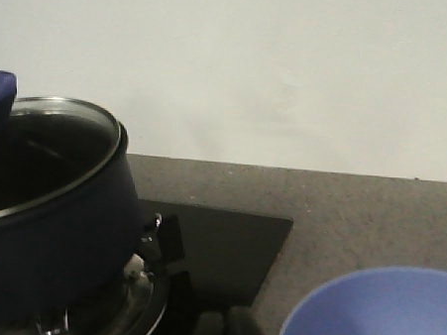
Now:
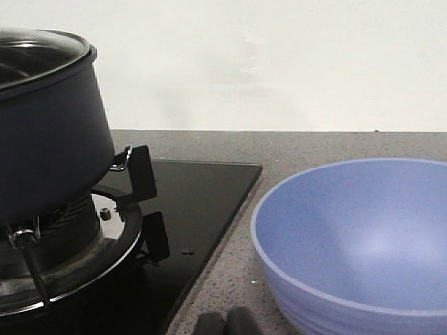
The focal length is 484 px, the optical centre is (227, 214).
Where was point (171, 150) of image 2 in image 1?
[202, 187]
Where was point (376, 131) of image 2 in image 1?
[416, 179]
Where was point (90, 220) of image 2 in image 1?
[118, 291]
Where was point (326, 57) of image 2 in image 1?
[366, 101]
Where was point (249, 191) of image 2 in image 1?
[278, 252]
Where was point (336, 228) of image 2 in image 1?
[364, 333]
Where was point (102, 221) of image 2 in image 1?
[130, 284]
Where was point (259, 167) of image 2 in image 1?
[290, 222]
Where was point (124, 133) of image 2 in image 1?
[155, 161]
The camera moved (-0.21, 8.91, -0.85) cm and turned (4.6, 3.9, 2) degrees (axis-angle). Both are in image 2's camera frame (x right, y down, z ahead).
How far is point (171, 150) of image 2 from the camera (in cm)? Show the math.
In image 1: (202, 187)
Lens distortion: small
Without the rotation = (202, 187) rotated by (-4.6, -3.9, -2) degrees = (169, 227)
Disparity in y = 227 - 150 = 77 px
Pixels from centre = 227 - 214 = 13 px
Depth = (focal length * move down - pixels from centre * move ahead) / disparity = (484 * 8.91 - 13 * (-0.85)) / 77 = (4312.44 - (-11.05)) / 77 = 4323.49 / 77 = 56.1 cm
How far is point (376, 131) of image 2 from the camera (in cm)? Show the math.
In image 1: (416, 179)
Lens distortion: small
Without the rotation = (416, 179) rotated by (-4.6, -3.9, -2) degrees = (378, 212)
Disparity in y = 212 - 131 = 81 px
Pixels from centre = 212 - 214 = -2 px
Depth = (focal length * move down - pixels from centre * move ahead) / disparity = (484 * 8.91 - (-2) * (-0.85)) / 81 = (4312.44 - 1.7) / 81 = 4310.74 / 81 = 53.2 cm
